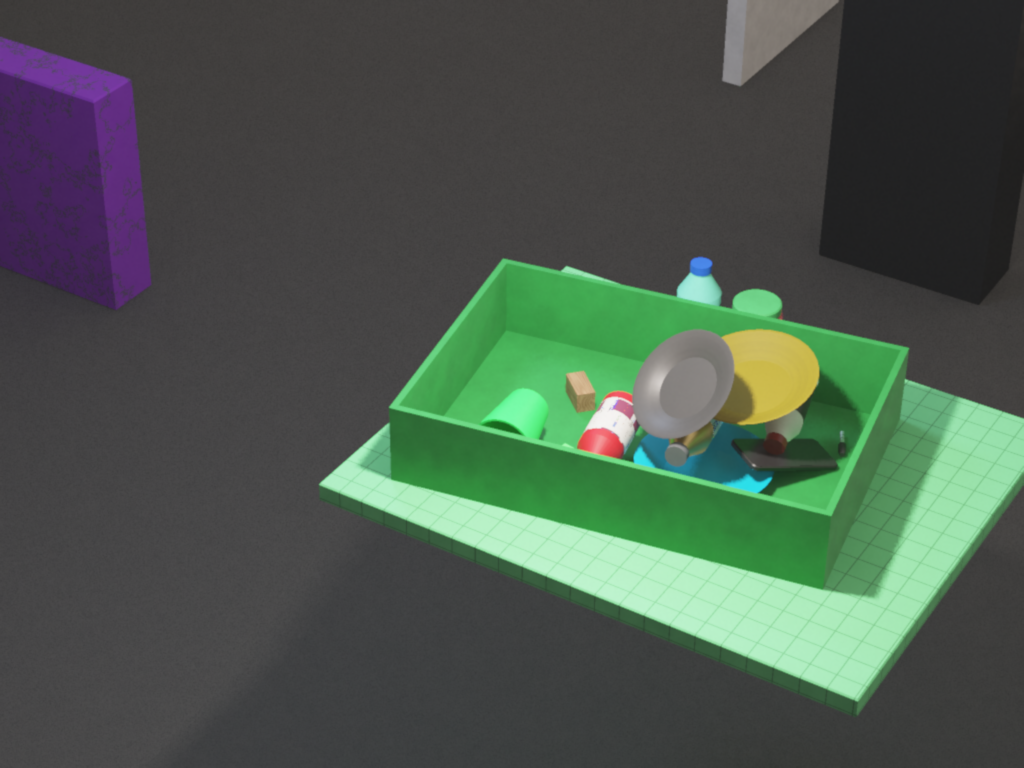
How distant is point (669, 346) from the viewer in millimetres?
3100

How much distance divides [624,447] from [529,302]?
37.8 centimetres

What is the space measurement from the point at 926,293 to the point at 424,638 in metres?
1.503

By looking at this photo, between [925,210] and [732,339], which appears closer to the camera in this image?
[732,339]

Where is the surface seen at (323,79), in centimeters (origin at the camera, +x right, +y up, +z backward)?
(-46.0, 74.3, -561.6)

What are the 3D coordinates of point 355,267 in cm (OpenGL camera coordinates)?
(-33.4, 24.9, -491.6)

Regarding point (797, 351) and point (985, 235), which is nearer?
point (797, 351)

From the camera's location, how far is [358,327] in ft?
15.509

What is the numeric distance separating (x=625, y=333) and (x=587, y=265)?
5.343 feet

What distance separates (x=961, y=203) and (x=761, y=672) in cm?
211.6

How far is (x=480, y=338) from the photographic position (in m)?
3.289

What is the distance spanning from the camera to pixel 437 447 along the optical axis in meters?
3.035

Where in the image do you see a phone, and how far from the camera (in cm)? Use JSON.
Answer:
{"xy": [789, 460], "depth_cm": 308.7}

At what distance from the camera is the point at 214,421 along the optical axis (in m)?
4.456

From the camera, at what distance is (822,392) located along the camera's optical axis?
3.237m

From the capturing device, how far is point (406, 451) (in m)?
3.060

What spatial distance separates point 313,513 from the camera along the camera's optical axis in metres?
4.224

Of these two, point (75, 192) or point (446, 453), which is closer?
point (446, 453)

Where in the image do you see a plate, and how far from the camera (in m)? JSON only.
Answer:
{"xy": [767, 376], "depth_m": 3.120}
